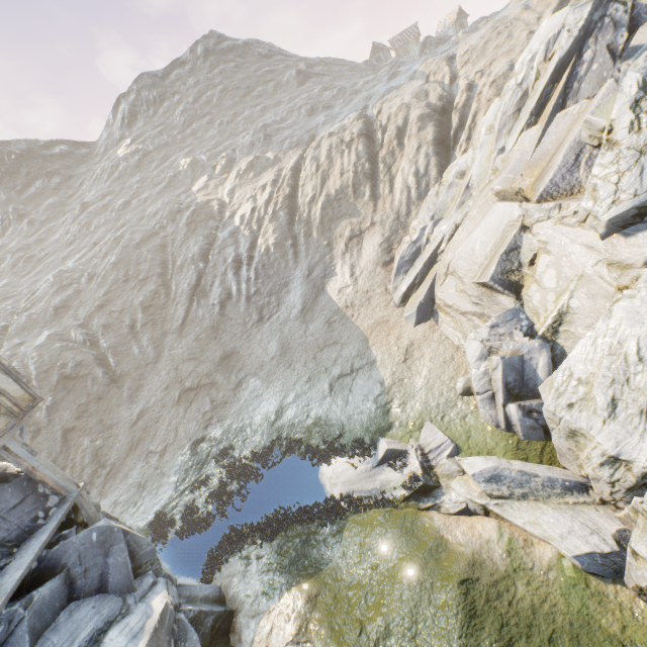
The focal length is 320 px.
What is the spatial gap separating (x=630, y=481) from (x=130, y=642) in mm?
13600

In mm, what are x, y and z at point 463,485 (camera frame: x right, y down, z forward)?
(5055, 5858, 11680)

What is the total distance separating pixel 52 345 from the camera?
32469mm

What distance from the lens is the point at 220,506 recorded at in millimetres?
16656

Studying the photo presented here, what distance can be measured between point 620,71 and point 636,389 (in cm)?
1263

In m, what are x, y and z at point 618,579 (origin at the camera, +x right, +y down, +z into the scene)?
(7.27, 6.32, 7.98)

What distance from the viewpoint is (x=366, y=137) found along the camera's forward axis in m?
34.9

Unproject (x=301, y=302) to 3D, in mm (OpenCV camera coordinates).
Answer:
(-1803, -1719, 26828)

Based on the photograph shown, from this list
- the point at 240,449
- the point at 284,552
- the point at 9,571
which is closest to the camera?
the point at 9,571

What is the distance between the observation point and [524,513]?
32.8 feet

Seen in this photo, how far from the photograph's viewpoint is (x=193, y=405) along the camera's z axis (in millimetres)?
23969

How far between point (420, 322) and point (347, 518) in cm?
1132

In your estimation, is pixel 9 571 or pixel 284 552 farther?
pixel 284 552

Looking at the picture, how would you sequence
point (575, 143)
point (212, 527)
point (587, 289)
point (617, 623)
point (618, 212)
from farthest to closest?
point (212, 527), point (575, 143), point (587, 289), point (618, 212), point (617, 623)

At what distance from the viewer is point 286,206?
35.1 meters

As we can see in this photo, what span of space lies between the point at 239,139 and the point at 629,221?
63973 mm

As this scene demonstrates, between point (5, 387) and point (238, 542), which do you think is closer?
point (5, 387)

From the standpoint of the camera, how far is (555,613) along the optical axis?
25.7 feet

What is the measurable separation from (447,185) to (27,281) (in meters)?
61.0

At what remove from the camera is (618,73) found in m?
12.6

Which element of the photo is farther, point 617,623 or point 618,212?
point 618,212

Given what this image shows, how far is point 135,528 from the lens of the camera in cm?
1853

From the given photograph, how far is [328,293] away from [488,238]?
1289 cm
